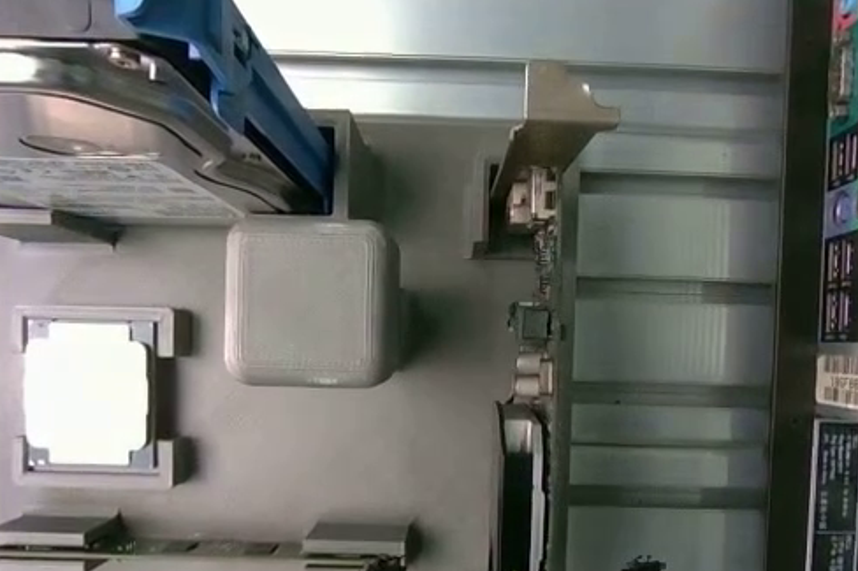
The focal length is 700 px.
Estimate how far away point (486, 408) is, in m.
0.26
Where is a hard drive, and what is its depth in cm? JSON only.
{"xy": [64, 136], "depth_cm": 14.1}
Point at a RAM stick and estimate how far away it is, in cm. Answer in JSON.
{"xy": [145, 549], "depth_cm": 24.1}
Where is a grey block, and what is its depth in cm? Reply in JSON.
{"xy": [310, 301], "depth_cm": 11.7}
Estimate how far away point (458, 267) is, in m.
0.26
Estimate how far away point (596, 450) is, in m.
0.27
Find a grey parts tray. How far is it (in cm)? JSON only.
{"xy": [422, 426], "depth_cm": 26.0}
